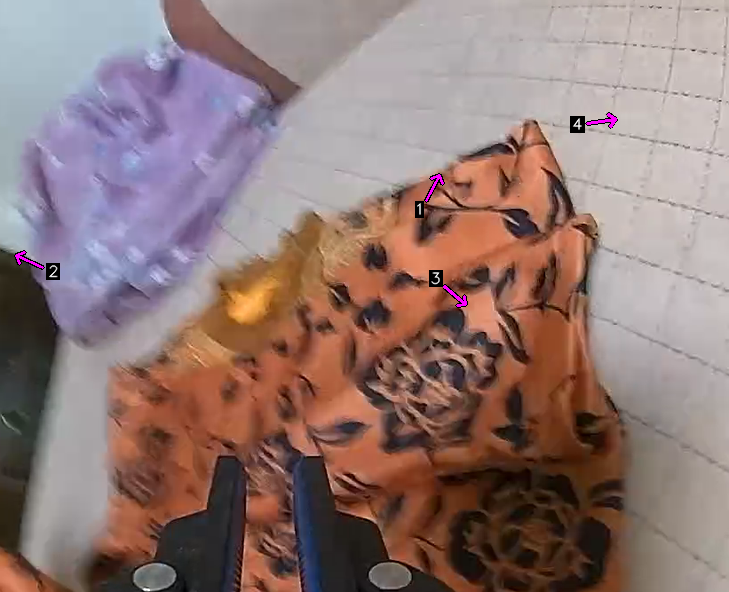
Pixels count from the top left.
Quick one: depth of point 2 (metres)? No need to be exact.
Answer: 1.17
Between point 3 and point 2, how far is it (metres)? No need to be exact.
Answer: 1.29
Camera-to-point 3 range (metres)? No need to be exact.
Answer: 0.27
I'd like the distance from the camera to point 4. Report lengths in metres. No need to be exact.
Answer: 0.28
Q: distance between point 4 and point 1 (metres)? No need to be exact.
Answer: 0.12
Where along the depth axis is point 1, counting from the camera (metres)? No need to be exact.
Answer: 0.35
